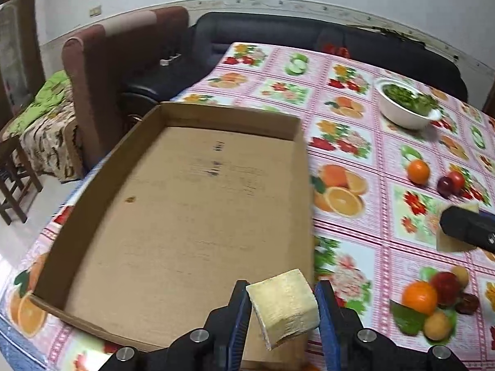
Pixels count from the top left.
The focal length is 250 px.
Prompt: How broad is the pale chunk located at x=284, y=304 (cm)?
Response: Roughly 2.5 cm.

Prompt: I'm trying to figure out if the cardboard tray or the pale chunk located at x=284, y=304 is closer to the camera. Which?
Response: The pale chunk.

